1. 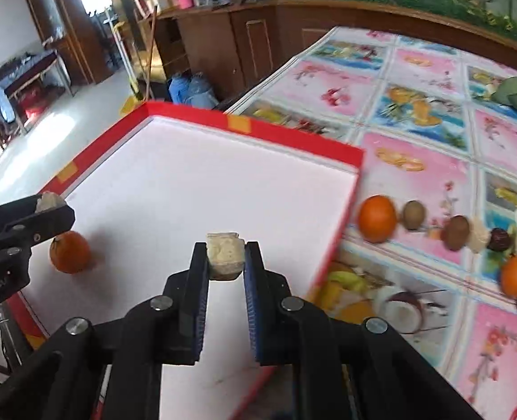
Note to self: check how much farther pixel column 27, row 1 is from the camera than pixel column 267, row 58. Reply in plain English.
By about 79.2 centimetres.
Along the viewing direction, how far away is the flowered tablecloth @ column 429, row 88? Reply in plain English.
Estimated at 32.9 centimetres.
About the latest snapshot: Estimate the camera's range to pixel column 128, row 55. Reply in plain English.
Pixel column 128, row 55 sits about 179.9 centimetres away.
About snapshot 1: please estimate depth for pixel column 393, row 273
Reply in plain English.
It's roughly 17.4 centimetres from the lens.
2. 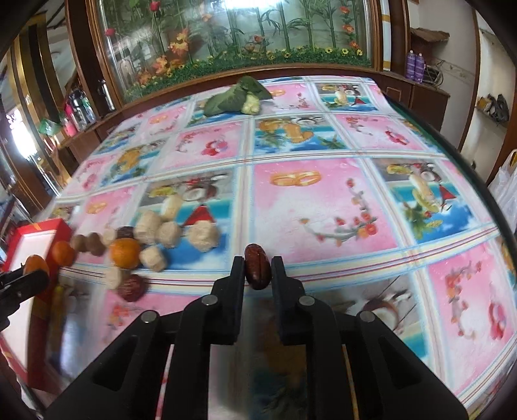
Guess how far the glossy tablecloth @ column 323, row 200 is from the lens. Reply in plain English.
17.7 centimetres or so.
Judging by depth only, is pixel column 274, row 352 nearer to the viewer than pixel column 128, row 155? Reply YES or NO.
YES
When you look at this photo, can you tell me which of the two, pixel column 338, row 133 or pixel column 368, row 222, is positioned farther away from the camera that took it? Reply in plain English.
Pixel column 338, row 133 is further.
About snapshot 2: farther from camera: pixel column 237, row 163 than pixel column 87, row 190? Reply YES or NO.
NO
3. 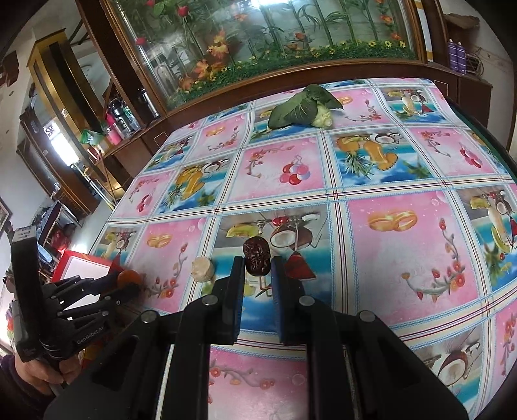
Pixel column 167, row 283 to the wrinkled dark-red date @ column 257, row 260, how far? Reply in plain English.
The distance is about 13.9 centimetres.
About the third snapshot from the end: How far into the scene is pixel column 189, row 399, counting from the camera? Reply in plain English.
It's 13.1 centimetres away.
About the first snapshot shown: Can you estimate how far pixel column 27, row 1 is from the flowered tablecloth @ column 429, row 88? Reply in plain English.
Close to 509.3 centimetres.
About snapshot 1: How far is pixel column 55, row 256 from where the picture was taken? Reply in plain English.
The camera is 16.3 centimetres from pixel column 55, row 256.
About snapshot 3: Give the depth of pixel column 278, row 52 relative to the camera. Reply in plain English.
It's 87.3 centimetres away.
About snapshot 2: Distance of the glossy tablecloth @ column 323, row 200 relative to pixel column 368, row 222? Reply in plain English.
I get 4.7 centimetres.
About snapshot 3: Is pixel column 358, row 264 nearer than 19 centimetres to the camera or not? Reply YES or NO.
YES
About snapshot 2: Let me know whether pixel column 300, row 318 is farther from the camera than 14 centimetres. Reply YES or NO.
NO
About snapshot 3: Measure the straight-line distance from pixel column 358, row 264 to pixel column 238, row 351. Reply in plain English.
The distance is about 12.1 centimetres.
